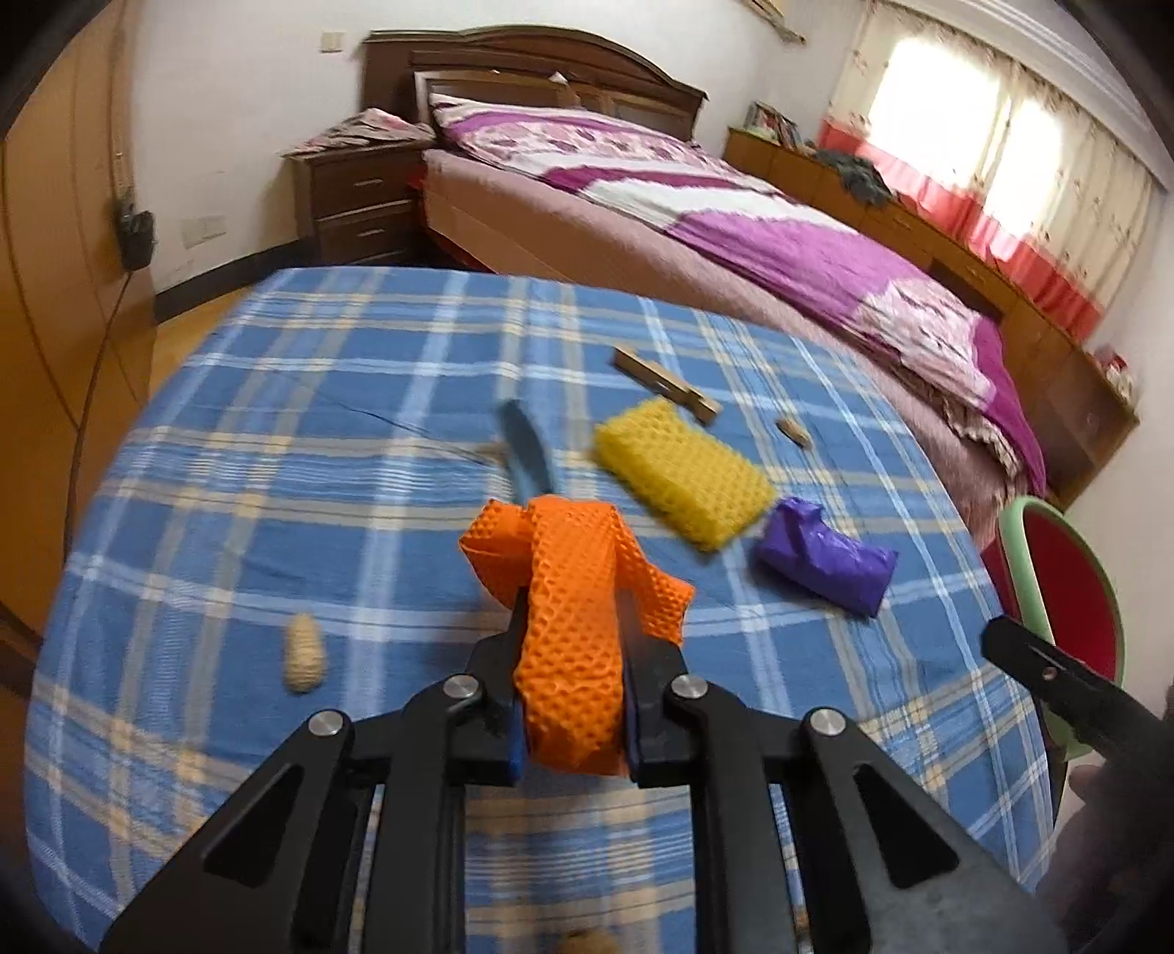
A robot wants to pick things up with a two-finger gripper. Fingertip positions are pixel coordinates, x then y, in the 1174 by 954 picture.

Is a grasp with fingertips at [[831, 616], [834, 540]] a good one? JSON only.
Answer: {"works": true}

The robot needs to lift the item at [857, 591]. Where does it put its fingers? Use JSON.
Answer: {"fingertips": [[828, 522], [852, 647]]}

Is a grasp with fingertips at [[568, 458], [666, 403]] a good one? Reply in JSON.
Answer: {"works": true}

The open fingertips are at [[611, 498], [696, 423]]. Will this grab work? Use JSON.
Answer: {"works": true}

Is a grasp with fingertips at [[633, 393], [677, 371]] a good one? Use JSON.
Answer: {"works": true}

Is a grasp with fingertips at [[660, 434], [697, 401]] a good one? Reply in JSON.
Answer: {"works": false, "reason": "blocked"}

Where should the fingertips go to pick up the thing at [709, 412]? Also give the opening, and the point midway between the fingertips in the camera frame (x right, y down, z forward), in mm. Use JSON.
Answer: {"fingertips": [[602, 353], [724, 423]], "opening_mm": 88, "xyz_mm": [49, -60, 268]}

